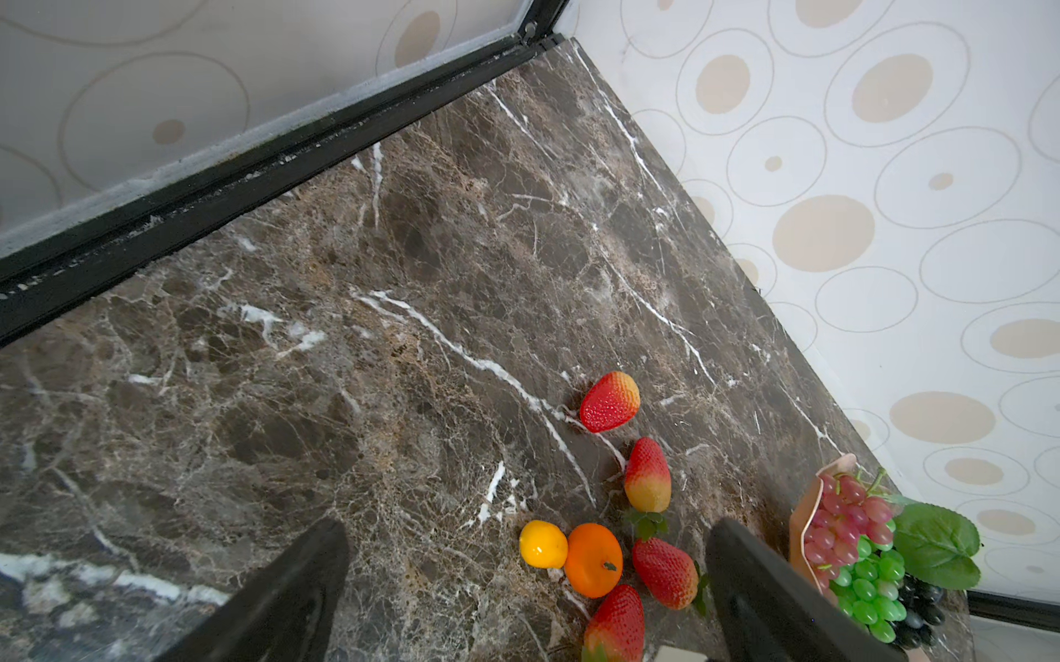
Can you measure the orange fruit at (594, 553) to the long strawberry at (613, 640)?
Options: 3.8 in | 1.0 in | 2.0 in
2.0 in
Teleop here, how wide is the orange fruit at (594, 553) so I can set the jaws?
Options: 0.3 in | 1.6 in | 0.7 in
1.6 in
